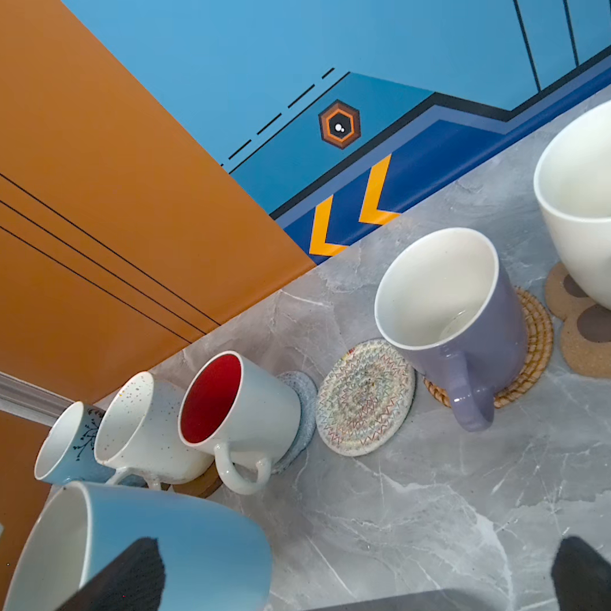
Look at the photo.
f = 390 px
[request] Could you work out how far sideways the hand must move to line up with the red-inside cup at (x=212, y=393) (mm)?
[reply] left: 143mm
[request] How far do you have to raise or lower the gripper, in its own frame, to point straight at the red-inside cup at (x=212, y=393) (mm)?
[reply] down: 131mm
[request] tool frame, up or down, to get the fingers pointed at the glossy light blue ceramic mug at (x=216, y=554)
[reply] down
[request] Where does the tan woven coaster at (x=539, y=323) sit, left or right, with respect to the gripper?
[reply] right
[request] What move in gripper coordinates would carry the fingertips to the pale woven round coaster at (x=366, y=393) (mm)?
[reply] right: 7mm, then down: 116mm, then forward: 233mm
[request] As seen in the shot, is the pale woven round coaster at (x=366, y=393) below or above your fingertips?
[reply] above
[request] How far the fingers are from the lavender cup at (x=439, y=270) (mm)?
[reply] 222mm
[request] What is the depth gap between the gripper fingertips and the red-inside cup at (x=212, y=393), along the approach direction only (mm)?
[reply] 255mm
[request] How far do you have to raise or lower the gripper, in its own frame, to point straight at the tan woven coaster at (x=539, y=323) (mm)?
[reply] down: 36mm
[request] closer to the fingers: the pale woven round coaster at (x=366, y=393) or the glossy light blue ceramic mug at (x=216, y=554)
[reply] the glossy light blue ceramic mug
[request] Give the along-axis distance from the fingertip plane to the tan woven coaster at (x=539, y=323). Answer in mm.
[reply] 200mm
